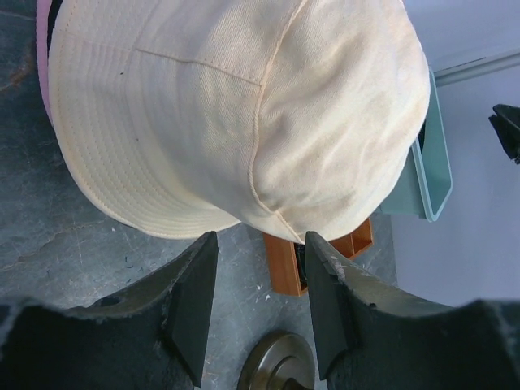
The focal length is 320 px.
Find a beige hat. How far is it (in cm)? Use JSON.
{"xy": [271, 115], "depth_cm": 14.0}
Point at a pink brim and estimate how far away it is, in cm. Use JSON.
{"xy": [42, 32], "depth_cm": 19.6}
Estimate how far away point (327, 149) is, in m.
0.154
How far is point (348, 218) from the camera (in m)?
0.185
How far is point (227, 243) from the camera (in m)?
0.415
